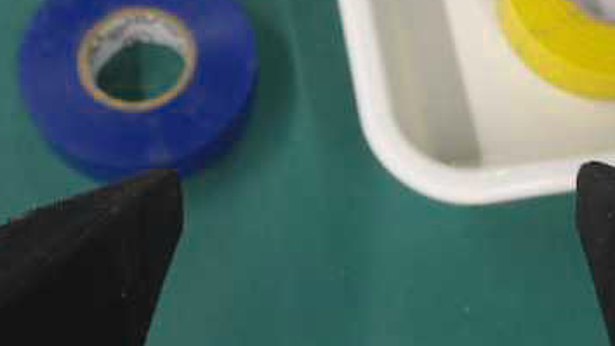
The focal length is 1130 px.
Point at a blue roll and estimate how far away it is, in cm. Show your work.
Pixel: (115, 6)
Endpoints: (19, 79), (256, 57)
Apparent span = sqrt((256 - 19)^2 + (79 - 57)^2) = 238 px
Physical span: about 7.4 cm
Distance from the camera = focal length * physical span / apparent span = 1130 * 7.4 / 238 = 35.1 cm
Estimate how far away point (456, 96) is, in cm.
37.8
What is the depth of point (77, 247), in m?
0.117
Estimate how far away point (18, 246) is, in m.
0.115
